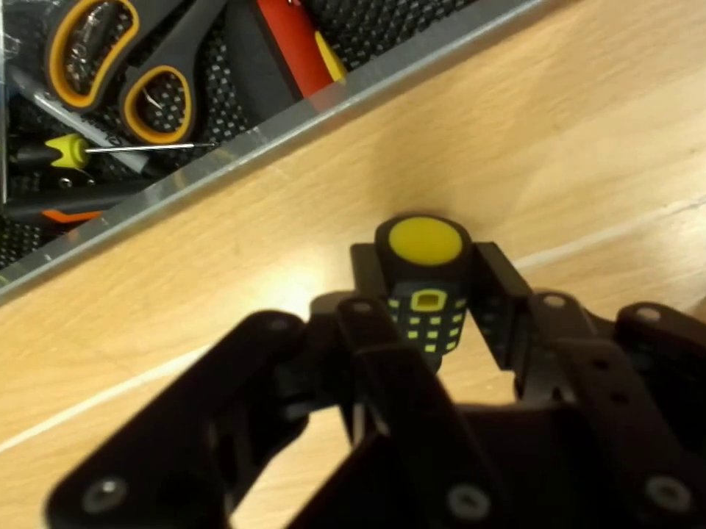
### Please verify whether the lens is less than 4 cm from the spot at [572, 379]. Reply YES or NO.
NO

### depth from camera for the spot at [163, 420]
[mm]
The spot at [163, 420] sits about 89 mm away.

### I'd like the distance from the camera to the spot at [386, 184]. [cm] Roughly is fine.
It's about 18 cm away.

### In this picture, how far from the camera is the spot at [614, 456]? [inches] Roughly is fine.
Its depth is about 3 in.

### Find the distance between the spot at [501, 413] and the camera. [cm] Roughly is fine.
It's 9 cm away.

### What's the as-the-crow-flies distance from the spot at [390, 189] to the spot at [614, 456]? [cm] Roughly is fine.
approx 12 cm

